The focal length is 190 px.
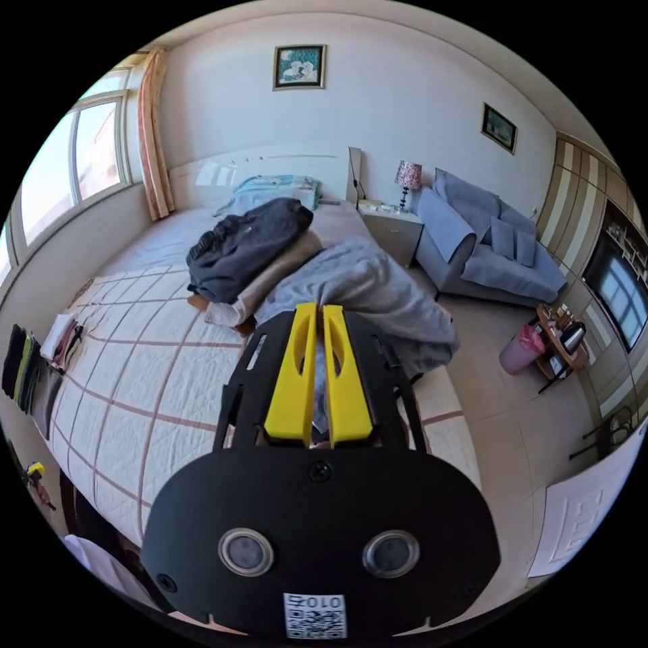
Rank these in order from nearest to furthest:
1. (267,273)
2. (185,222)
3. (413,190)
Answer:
(267,273) < (185,222) < (413,190)

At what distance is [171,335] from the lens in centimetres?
40.5

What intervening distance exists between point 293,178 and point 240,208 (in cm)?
50.8

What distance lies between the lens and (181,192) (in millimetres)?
1213

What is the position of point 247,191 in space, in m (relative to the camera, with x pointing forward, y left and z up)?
(1.112, 0.574, 1.048)

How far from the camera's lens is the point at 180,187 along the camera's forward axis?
3.871ft

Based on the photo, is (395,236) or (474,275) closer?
(474,275)

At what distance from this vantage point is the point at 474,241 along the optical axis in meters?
0.942

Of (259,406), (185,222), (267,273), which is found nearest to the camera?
(259,406)

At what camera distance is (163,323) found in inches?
16.91

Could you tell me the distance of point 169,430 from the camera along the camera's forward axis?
0.258m

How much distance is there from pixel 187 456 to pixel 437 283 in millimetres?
1651

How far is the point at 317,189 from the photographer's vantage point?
53.12 inches

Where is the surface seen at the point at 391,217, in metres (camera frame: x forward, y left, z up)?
(1.320, -0.550, 0.932)

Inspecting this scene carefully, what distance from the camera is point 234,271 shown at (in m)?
0.325

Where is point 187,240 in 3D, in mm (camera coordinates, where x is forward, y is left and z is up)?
(820, 765, 511)

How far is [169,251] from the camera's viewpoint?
743 millimetres

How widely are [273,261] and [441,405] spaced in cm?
44.5

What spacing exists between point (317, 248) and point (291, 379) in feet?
1.405

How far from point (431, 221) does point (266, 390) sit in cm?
172.0

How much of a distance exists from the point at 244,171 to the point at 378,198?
4.086 ft

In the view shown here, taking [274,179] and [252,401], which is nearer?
[252,401]
